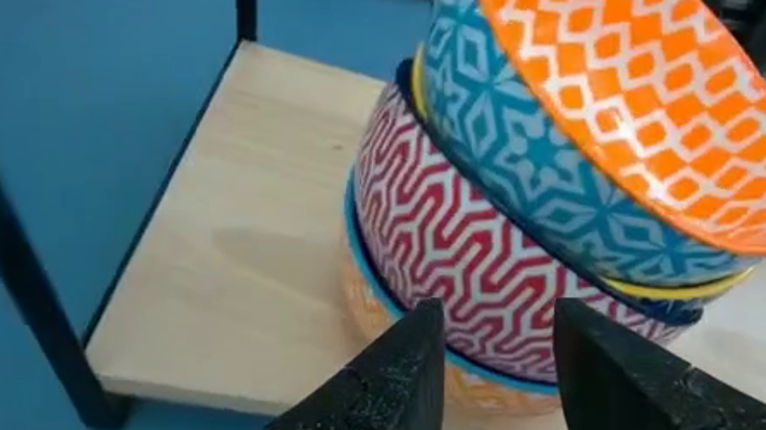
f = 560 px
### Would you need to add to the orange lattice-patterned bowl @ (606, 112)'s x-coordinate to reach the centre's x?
no

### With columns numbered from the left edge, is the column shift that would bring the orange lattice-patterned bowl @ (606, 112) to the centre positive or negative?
negative

